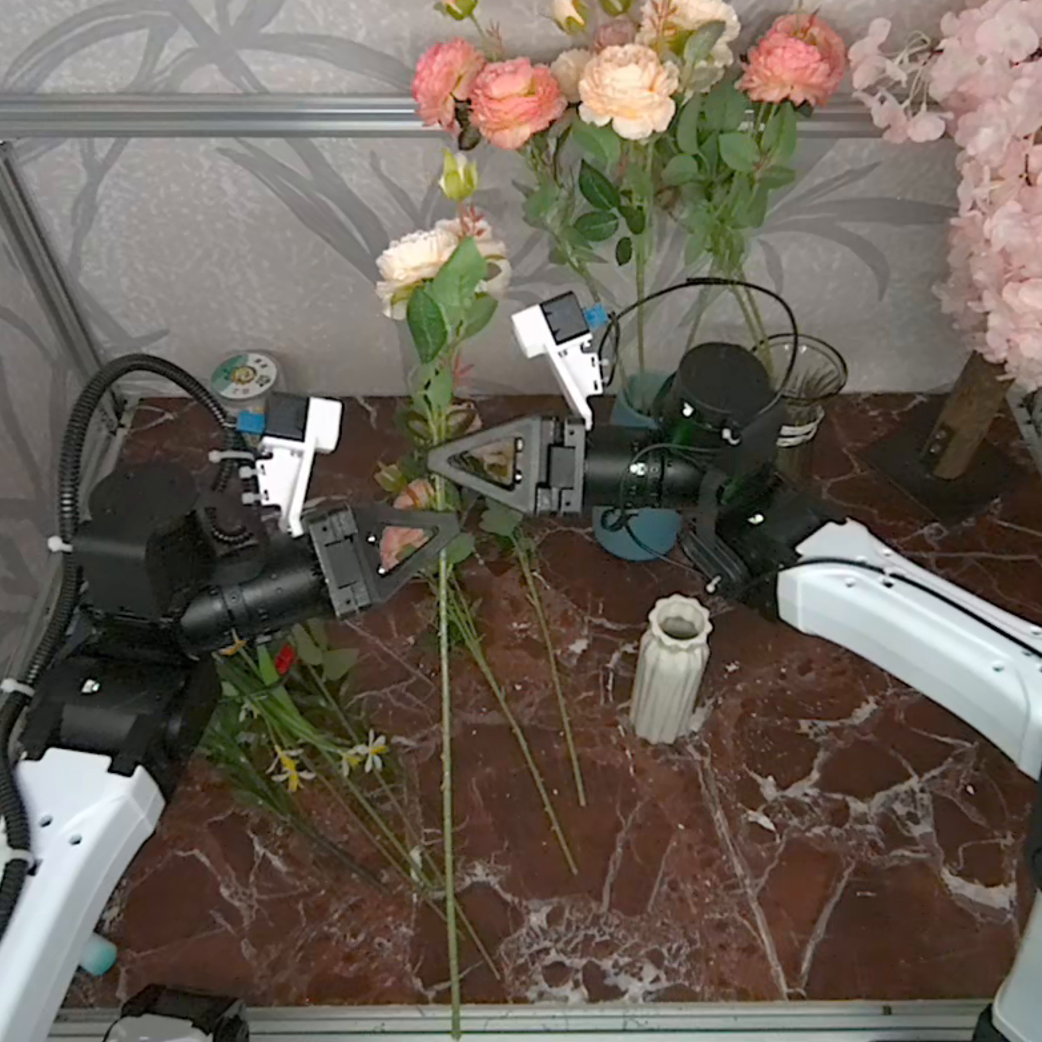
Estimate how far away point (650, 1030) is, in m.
0.799
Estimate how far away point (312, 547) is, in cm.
57.8
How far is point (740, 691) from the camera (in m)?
0.981
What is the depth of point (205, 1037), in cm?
63.9
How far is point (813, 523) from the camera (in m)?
0.613
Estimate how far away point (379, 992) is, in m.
0.805
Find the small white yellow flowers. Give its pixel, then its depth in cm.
(282, 771), 85.4 cm
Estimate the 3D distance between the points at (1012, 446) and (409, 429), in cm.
85.0
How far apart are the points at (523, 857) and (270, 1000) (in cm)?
23.5
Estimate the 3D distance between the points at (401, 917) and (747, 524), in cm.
47.9
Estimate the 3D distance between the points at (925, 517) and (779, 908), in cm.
48.7
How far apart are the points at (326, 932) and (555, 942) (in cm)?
19.5
